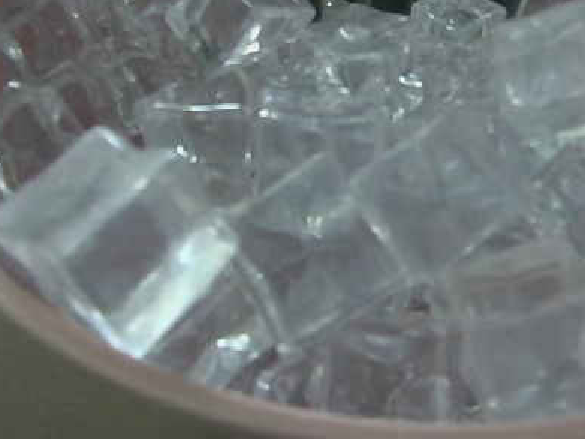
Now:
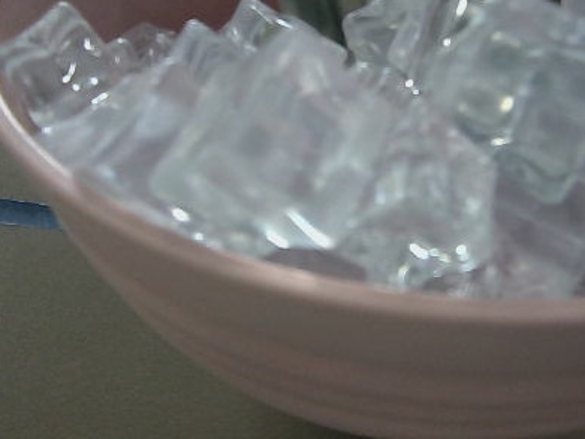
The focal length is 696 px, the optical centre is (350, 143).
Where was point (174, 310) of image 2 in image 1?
moved
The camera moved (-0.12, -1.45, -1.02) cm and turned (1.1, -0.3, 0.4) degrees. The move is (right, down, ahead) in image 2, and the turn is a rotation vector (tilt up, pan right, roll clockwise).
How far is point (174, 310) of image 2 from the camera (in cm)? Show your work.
Same point in image 1: it moved, so can't triangulate
Depth by eye: about 11.8 cm
